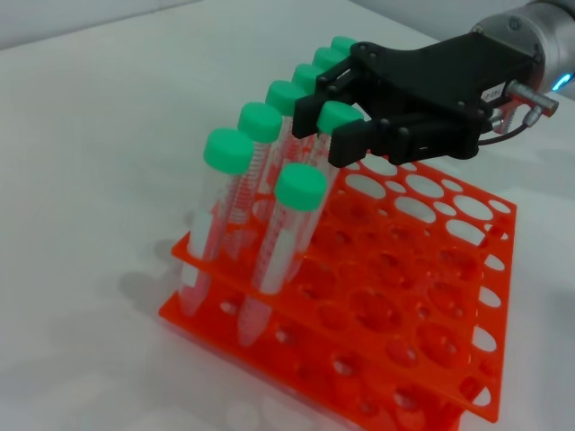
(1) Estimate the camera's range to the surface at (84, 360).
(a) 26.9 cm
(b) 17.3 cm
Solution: a
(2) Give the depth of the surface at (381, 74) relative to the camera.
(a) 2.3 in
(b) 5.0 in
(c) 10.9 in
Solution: c
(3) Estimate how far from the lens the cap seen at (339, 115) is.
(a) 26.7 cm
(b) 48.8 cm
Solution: a
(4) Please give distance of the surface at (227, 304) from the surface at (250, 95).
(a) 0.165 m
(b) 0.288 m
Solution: b
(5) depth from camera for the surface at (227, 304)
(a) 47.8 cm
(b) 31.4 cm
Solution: b
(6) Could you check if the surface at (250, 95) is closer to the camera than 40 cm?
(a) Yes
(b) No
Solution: b
